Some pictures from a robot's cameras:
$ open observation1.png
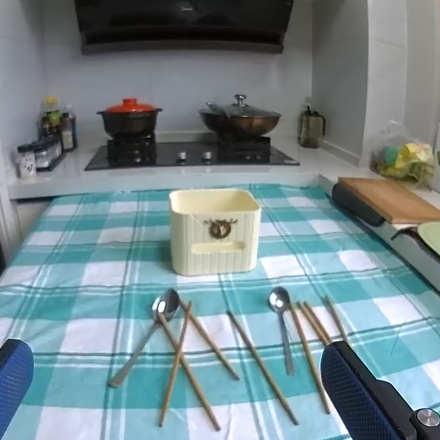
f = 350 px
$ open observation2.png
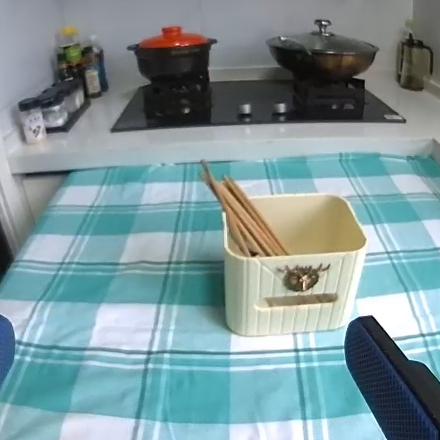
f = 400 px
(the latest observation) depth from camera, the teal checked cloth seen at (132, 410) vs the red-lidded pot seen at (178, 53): closer
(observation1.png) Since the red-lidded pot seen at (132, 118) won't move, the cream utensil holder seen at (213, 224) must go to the left in the image to meet it.
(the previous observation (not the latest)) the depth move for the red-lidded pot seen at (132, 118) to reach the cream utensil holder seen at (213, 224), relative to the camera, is closer
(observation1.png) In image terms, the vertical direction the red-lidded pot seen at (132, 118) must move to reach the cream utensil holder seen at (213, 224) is down.
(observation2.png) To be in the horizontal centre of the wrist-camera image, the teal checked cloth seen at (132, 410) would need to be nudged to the right.
